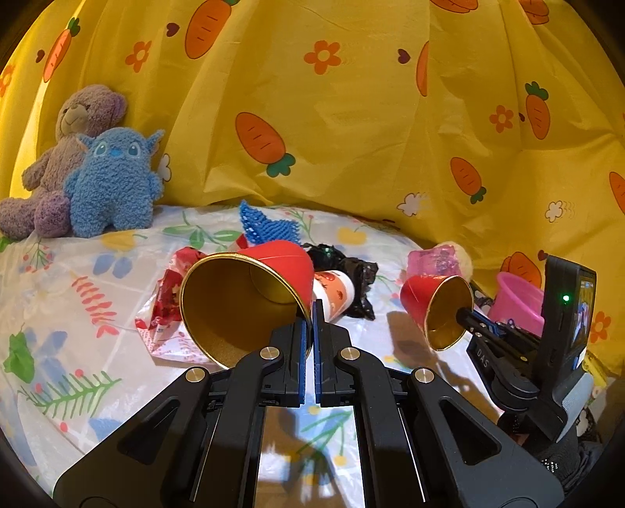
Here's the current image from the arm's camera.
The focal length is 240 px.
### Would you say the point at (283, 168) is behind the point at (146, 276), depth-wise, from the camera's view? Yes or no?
yes

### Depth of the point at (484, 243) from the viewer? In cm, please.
62.1 cm

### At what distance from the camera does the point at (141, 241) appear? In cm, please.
30.2 cm

